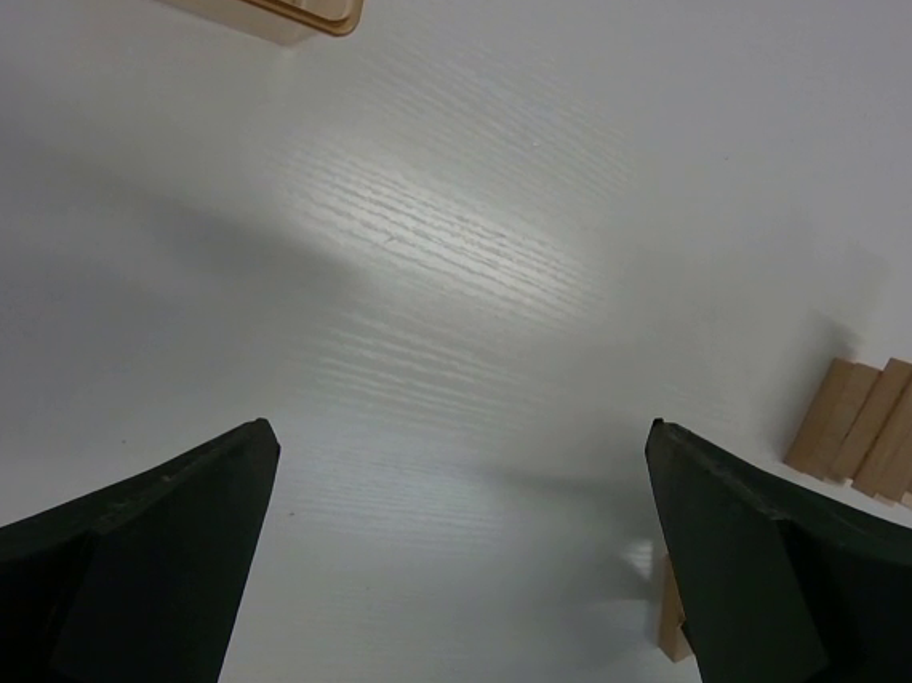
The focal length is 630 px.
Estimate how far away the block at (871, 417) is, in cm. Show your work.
Real size ≈ 7.5 cm
Edges: (838, 476), (904, 363)
Size in the image = sqrt((904 - 838)^2 + (476 - 363)^2) = 131 px
Distance = focal length * real size / size in the image = 630 * 7.5 / 131 = 36.1 cm
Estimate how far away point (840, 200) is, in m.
0.346
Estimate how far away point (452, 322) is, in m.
0.264
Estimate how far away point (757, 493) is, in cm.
9.5
